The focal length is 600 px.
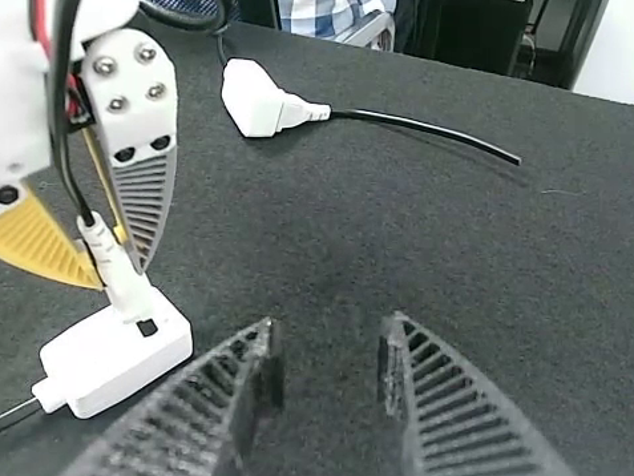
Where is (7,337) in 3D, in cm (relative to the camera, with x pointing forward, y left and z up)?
(23.8, 12.0, -3.8)

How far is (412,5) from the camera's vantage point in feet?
3.483

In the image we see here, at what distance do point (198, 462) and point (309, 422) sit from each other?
12.9 cm

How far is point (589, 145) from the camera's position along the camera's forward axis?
346mm

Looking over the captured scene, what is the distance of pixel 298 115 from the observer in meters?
0.344

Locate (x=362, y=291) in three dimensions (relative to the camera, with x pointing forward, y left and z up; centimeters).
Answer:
(26.2, -2.0, -2.3)

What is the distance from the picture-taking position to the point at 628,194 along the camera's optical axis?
12.44 inches

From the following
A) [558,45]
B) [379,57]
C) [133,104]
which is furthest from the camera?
[558,45]

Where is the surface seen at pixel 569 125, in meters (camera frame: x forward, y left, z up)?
(0.360, -0.151, 0.067)

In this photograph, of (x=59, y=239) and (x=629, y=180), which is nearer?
(x=59, y=239)

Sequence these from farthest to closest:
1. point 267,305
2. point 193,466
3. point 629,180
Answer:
point 629,180 > point 267,305 > point 193,466

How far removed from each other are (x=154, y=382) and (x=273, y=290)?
0.061 metres

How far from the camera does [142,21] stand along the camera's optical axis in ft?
1.435

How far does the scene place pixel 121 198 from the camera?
0.173 m

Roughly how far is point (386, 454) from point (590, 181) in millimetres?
197

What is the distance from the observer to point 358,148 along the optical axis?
337 mm

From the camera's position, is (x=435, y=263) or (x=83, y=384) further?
(x=435, y=263)

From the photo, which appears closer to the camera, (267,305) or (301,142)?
(267,305)

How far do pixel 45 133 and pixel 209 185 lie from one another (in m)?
0.165

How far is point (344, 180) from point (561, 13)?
1.503 m

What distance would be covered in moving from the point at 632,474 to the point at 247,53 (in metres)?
0.326

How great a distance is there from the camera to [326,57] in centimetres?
40.9

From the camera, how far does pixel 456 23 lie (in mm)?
1533
